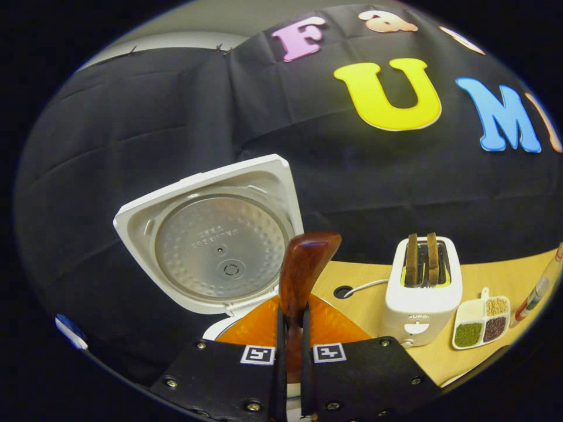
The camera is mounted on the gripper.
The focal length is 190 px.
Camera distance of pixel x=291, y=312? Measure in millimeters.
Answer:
104 mm
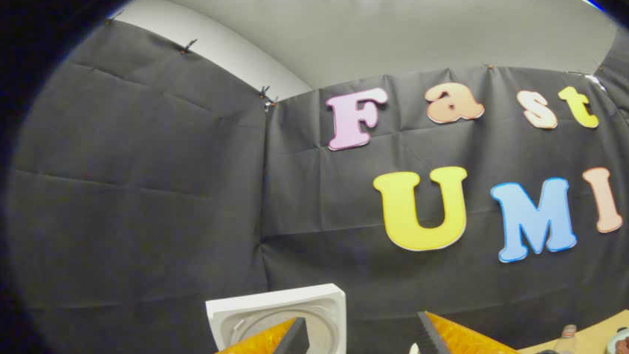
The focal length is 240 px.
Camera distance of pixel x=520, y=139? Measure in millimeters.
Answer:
685 mm
